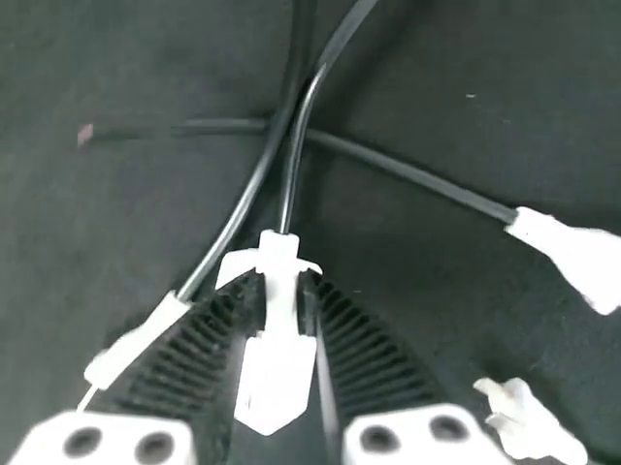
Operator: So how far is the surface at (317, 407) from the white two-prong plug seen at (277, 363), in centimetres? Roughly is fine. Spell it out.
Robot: four centimetres
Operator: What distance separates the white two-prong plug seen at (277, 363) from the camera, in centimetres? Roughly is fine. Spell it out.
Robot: thirteen centimetres
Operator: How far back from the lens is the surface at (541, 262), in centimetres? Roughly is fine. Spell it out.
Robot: fourteen centimetres
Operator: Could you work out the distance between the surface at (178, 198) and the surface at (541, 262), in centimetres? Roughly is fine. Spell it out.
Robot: eleven centimetres
